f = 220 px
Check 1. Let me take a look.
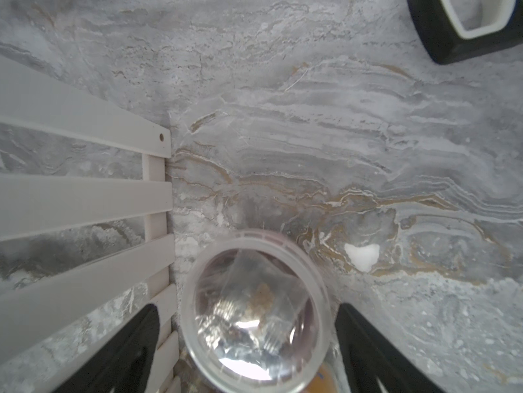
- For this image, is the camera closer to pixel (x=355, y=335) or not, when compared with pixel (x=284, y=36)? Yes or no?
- Yes.
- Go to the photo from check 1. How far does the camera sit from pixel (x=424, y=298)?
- About 0.149 m.
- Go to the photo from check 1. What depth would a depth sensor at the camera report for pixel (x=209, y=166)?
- About 0.169 m.
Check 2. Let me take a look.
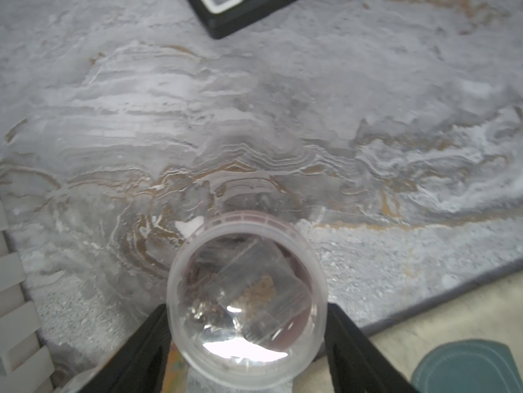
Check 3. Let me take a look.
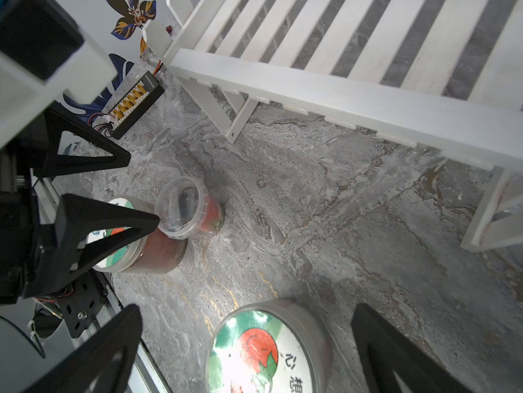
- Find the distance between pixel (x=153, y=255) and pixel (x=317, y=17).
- About 0.275 m.
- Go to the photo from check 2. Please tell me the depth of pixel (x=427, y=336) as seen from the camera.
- About 0.147 m.
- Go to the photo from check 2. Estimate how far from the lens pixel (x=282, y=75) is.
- About 0.145 m.
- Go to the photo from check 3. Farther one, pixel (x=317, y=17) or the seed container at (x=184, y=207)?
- The seed container at (x=184, y=207).
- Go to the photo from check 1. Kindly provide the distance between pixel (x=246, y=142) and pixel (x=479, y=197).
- About 0.152 m.
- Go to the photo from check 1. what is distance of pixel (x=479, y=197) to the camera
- About 0.142 m.
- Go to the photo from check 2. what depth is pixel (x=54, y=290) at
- About 0.161 m.
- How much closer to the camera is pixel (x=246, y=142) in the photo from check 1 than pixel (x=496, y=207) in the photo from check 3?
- 0.033 m.
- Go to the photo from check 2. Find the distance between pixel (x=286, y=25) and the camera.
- About 0.142 m.
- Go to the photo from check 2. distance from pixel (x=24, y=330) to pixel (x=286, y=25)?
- About 0.277 m.
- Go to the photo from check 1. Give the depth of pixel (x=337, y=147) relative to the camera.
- About 0.154 m.
